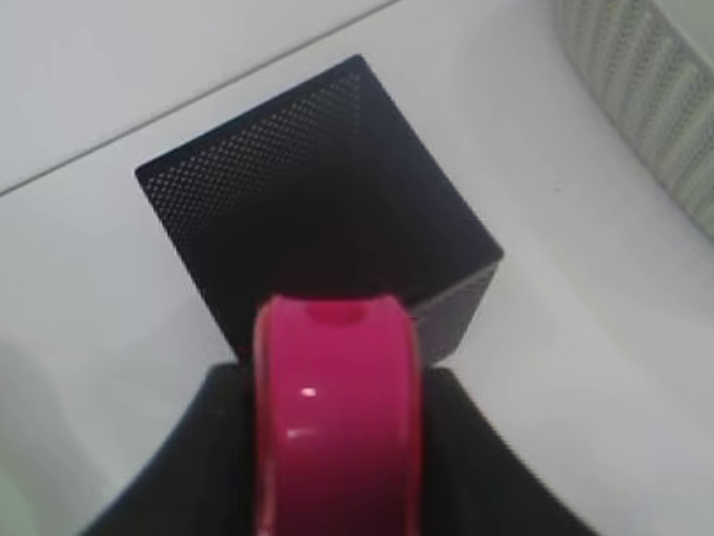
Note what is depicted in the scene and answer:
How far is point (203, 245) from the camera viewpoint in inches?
8.81

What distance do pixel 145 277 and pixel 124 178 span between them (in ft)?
0.14

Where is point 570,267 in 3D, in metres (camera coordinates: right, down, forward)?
(0.080, -0.001, 0.333)

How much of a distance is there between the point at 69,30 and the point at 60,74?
0.02m

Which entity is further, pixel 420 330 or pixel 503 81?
pixel 503 81

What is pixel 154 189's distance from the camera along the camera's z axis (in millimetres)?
227

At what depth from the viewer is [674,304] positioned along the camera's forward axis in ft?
1.08

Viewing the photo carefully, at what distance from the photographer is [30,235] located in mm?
334

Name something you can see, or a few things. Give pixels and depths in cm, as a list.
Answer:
- glossy pink pencil sharpener (337, 489): 10.0 cm
- woven-look basket (669, 74): 27.6 cm
- perforated black pen holder (327, 200): 23.0 cm

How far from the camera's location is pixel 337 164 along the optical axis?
23.4cm

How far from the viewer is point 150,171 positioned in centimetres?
22.6

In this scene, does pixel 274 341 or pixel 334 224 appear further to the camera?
pixel 334 224

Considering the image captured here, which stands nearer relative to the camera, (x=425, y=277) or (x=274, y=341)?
(x=274, y=341)

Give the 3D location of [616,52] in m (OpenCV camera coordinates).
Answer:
(0.089, -0.075, 0.300)

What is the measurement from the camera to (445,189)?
8.81 inches

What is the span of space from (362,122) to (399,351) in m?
0.14

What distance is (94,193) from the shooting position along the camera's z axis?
0.34 metres
